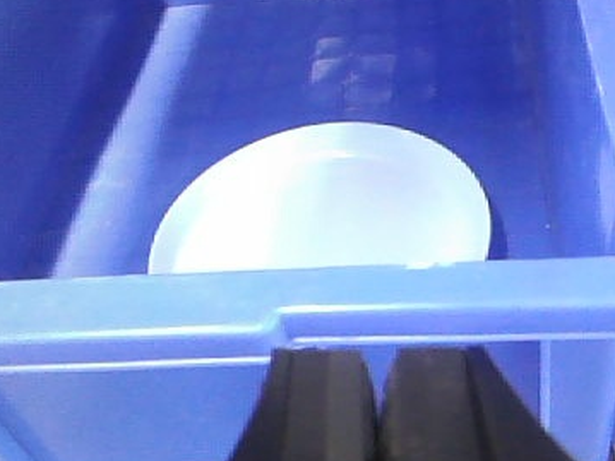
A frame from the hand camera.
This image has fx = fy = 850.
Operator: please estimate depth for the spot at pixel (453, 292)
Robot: 9.4 in, roughly.
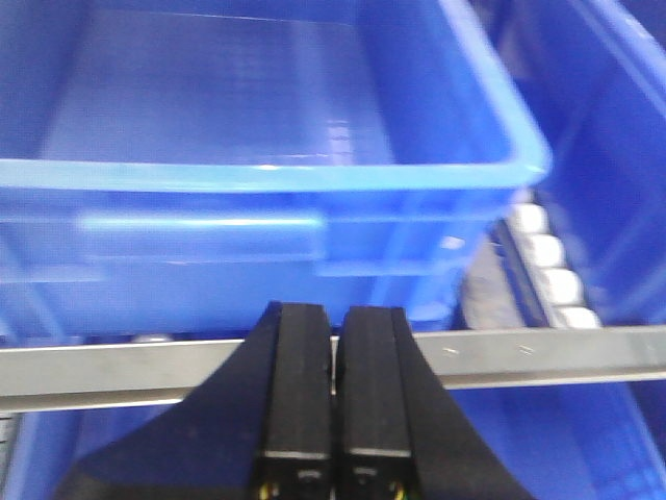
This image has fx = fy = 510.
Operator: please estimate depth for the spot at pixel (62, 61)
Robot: 18.4 in, roughly.
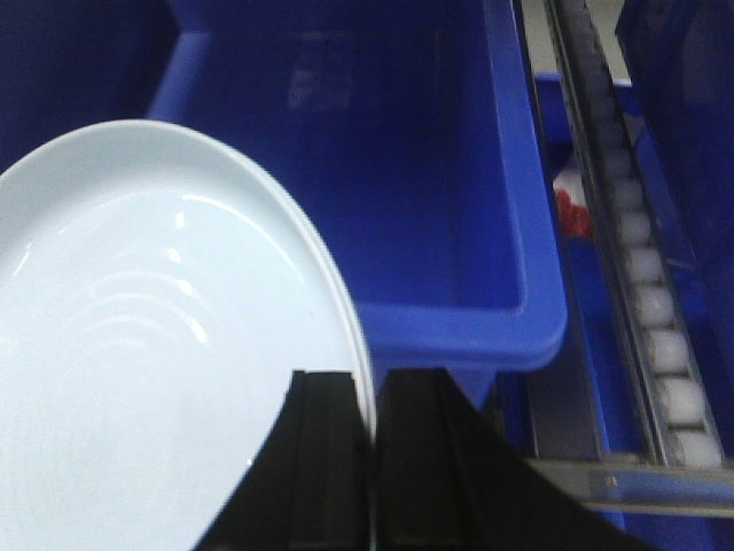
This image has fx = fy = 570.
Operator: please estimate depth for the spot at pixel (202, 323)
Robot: 5.9 in, roughly.
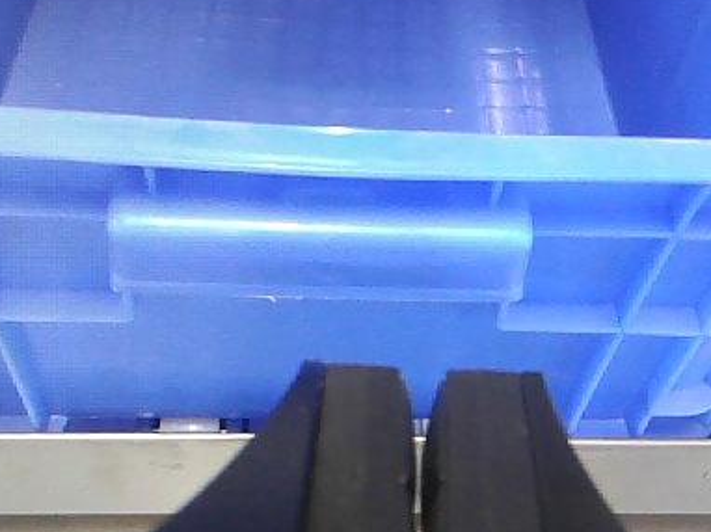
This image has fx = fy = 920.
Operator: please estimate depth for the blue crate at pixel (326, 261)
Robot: 9.2 in, roughly.
